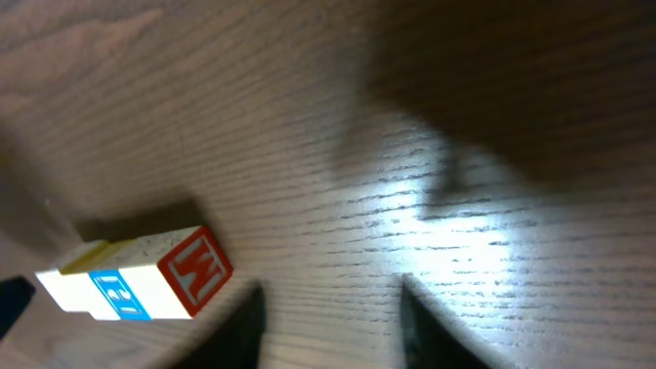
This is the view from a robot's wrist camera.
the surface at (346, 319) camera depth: 14.5 cm
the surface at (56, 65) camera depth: 14.8 cm
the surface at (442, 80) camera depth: 8.9 cm
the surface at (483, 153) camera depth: 9.2 cm
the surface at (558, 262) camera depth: 9.7 cm
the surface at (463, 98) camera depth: 8.8 cm
